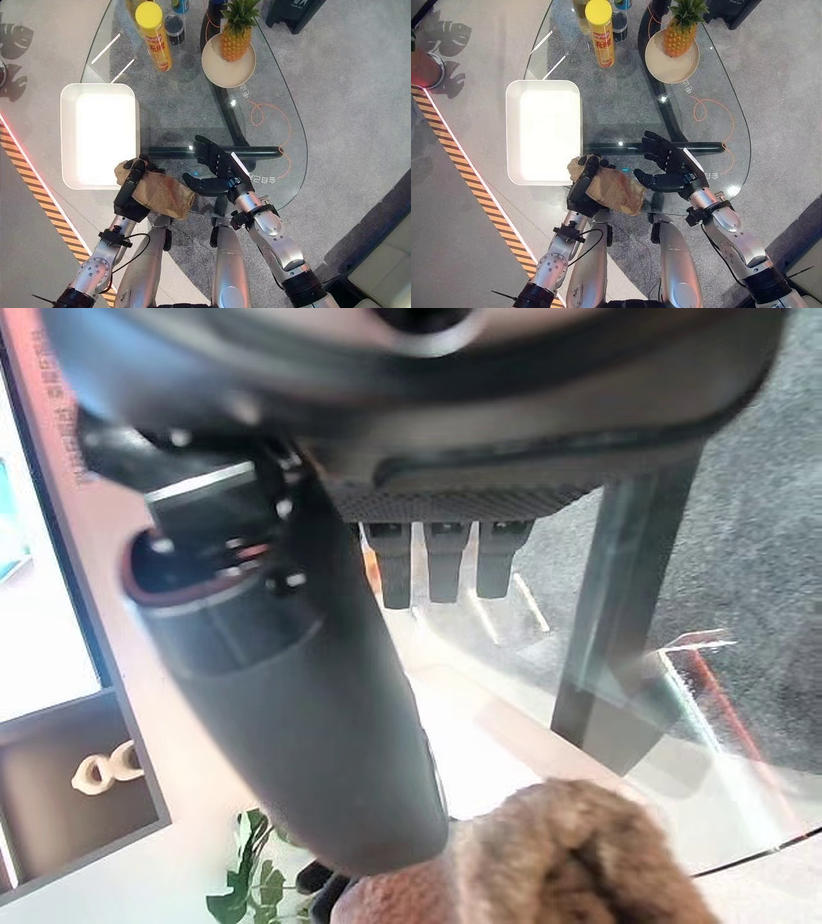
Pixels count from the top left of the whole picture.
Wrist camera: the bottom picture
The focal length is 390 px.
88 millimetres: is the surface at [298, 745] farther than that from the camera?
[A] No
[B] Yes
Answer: [A] No
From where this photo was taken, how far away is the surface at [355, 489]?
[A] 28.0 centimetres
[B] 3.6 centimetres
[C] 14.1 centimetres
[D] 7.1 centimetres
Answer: [D] 7.1 centimetres
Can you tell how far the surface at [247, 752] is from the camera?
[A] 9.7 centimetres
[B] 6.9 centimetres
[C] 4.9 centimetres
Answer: [B] 6.9 centimetres
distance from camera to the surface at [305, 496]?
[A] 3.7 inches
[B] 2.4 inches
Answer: [B] 2.4 inches
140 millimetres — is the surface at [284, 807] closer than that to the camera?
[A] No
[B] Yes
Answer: [B] Yes
